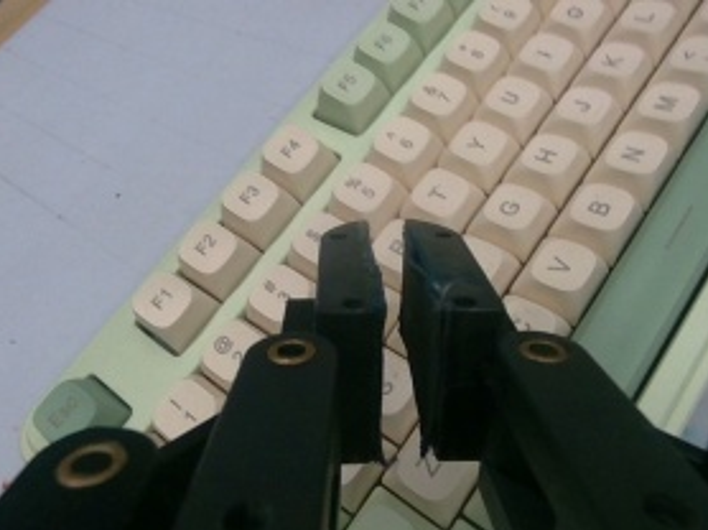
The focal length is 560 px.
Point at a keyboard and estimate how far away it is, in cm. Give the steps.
Location: (604, 133)
Edges: (302, 100), (688, 416)
Apparent size = sqrt((688 - 302)**2 + (416 - 100)**2) = 499 px
Physical size ~ 14.2 cm
Distance from the camera = focal length * physical size / apparent size = 560 * 14.2 / 499 = 15.9 cm
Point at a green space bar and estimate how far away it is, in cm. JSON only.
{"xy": [635, 312], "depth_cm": 12.4}
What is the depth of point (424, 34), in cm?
17.5
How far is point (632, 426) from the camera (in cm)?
6.4
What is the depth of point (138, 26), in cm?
29.1
